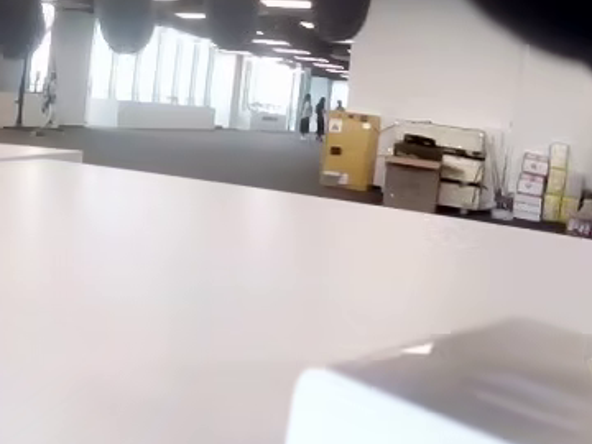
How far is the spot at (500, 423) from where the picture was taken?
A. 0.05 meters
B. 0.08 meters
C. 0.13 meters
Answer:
B
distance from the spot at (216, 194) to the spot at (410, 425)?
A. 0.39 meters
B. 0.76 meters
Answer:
A
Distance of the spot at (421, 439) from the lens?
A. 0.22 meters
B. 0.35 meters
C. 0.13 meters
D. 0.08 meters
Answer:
D
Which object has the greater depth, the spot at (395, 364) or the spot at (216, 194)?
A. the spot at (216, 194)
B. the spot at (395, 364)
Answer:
A
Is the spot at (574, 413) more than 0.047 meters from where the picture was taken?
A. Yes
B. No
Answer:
A
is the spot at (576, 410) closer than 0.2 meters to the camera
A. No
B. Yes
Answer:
B
